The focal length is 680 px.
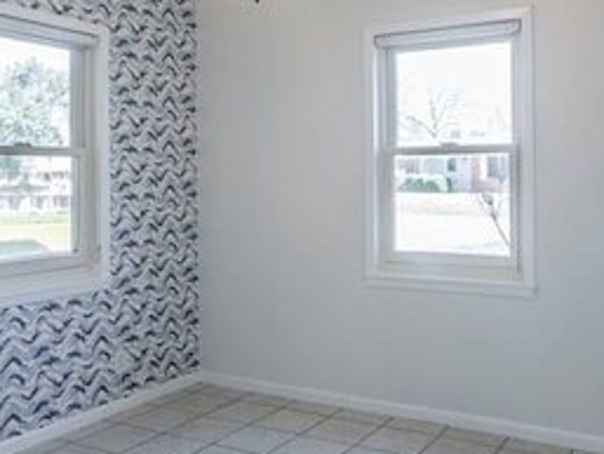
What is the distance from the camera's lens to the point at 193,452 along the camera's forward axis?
3555mm

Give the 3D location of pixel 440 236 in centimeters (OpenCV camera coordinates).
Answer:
(81, 4, 391)

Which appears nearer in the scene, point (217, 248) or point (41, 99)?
point (41, 99)

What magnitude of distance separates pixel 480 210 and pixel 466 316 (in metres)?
0.58

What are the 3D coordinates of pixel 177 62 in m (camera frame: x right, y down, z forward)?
(-0.80, -1.09, 4.41)

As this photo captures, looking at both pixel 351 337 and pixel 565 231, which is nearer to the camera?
pixel 565 231

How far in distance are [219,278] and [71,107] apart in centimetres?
144

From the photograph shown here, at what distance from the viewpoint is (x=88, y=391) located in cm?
400

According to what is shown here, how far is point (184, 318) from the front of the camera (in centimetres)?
459

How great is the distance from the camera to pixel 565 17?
3297 mm

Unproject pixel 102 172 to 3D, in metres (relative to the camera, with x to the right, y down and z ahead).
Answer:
(-1.14, -0.33, 3.98)

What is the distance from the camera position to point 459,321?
3.74 metres

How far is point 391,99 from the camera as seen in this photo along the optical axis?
3976 mm

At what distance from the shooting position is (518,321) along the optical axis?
140 inches

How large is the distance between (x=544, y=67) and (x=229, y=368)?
2721 millimetres

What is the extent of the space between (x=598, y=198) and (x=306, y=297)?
1805mm

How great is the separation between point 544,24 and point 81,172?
2.69 m

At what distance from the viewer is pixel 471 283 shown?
3.68m

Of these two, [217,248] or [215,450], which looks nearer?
[215,450]

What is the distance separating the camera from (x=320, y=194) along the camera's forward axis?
4.14 meters

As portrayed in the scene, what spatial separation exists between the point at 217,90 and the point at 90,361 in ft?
5.99
